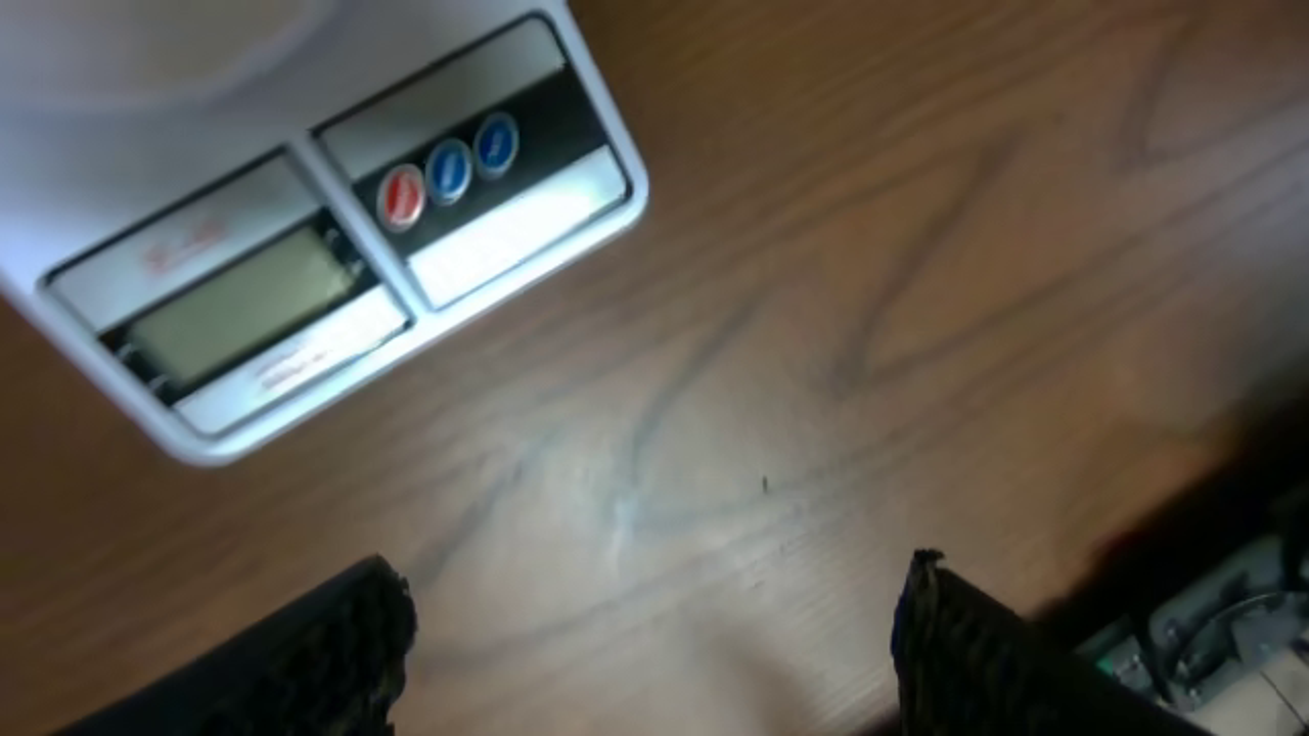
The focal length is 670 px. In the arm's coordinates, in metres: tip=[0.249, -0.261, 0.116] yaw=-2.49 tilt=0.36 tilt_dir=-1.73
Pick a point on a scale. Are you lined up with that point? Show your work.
Scale: at (260, 236)
Spot straight below the gripper: (550, 392)
Offset right in the image ≈ -0.075 m
Offset up in the image ≈ 0.050 m
Image right, in the arm's axes = (cos(yaw), sin(yaw)) = (cos(-2.49), sin(-2.49)) = (-0.795, -0.606)
Image up, in the arm's axes = (-sin(yaw), cos(yaw)) = (0.606, -0.795)
Move = offset right × image right + offset up × image up = -0.075 × (-0.795, -0.606) + 0.050 × (0.606, -0.795) = (0.090, 0.006) m
Goal = tip + move = (0.249, -0.261) + (0.090, 0.006) = (0.339, -0.255) m
Length of the move = √(0.090² + 0.006²) = 0.090 m
Lined up (within 0.02 m)? 0.090 ≥ 0.02, so no
